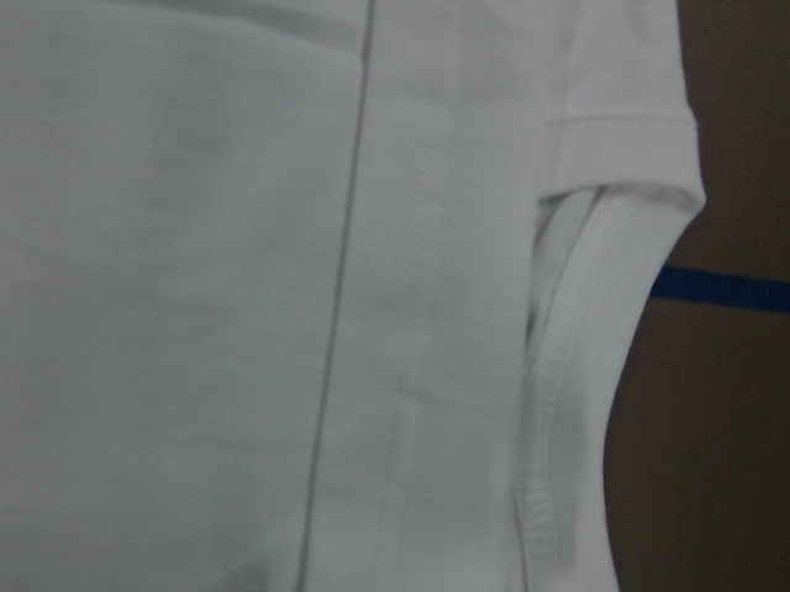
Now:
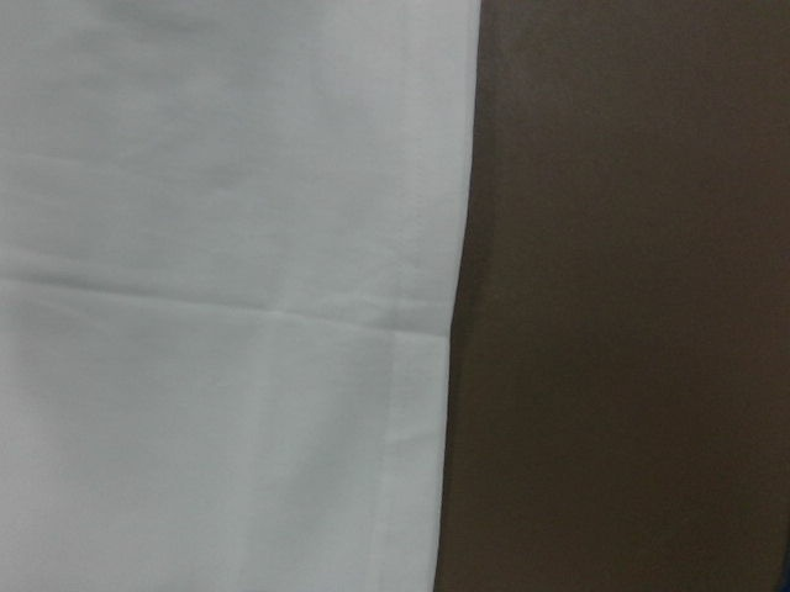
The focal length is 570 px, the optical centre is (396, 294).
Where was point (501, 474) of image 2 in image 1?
out of view
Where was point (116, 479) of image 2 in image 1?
out of view
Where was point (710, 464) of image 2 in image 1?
out of view
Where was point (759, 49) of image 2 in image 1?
out of view
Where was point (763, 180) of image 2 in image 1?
out of view
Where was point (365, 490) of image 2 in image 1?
out of view
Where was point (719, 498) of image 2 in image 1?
out of view
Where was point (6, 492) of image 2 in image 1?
out of view
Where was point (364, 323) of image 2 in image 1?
out of view
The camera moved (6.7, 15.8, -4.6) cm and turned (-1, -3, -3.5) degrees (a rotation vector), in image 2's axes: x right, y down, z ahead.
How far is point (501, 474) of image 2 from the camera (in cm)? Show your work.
In image 1: out of view, so can't triangulate
Depth ≈ 21.6 cm
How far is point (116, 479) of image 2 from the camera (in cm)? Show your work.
In image 1: out of view, so can't triangulate
Depth ≈ 19.2 cm
